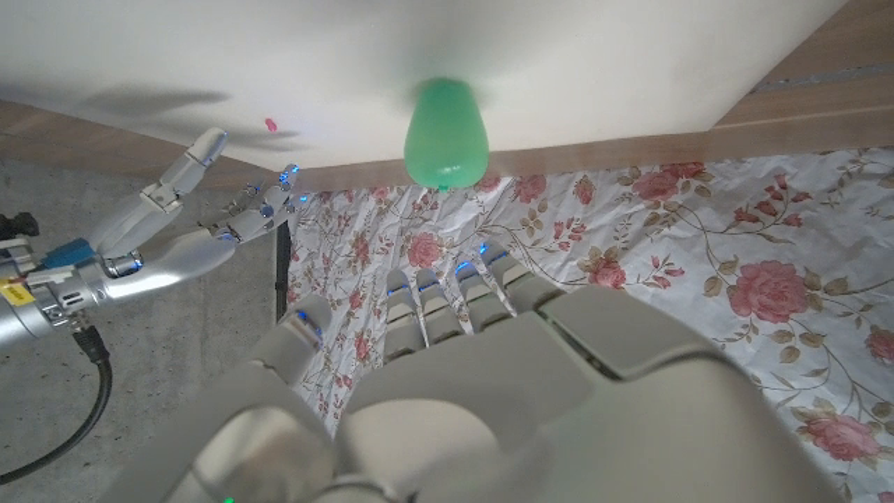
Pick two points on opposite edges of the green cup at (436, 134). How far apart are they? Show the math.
Physical size ≈ 6.1 cm
Edges: (407, 134), (486, 134)
Size in pixels = 486 - 407 = 79 px
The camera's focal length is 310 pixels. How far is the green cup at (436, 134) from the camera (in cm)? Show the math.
Distance = focal length · physical size / size in pixels = 310 · 6.1 / 79 = 23.9 cm
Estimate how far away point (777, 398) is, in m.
0.426
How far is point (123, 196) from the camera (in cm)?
69.0
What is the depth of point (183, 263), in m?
0.290
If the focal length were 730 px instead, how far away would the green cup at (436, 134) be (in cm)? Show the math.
Distance = focal length · physical size / size in pixels = 730 · 6.1 / 79 = 56.4 cm
